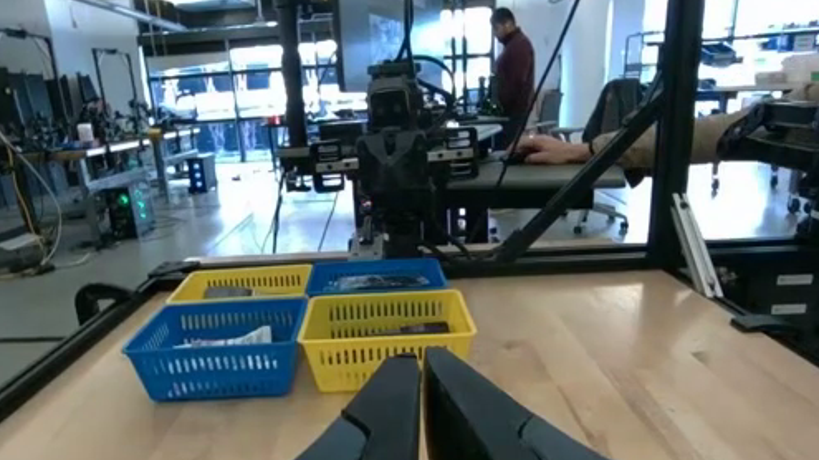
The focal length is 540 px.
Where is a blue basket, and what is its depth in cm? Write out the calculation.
Pixel: (245, 371)
Edge pixels: (126, 354), (295, 346)
Apparent span = √((295 - 126)² + (354 - 346)²) = 169 px
Actual span ≈ 14.8 cm
Depth = focal length · actual span / apparent span = 540 · 14.8 / 169 = 47.3 cm
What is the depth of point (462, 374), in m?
0.092
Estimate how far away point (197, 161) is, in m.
4.512
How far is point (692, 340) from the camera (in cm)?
53.1
